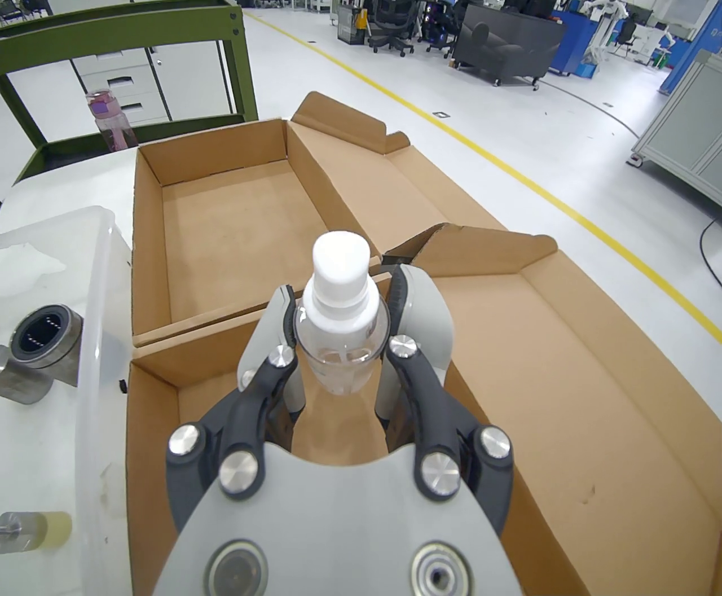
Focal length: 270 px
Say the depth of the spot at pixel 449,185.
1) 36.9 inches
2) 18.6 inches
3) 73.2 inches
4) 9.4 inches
2
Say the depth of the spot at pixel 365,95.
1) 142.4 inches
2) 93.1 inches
2
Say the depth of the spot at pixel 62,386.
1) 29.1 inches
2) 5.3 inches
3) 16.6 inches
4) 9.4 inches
4
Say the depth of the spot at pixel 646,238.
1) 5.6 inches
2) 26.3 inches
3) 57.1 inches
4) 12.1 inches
3
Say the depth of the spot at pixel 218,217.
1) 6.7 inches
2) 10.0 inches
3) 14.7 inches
3
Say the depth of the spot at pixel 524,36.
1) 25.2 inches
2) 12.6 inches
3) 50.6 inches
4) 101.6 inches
4
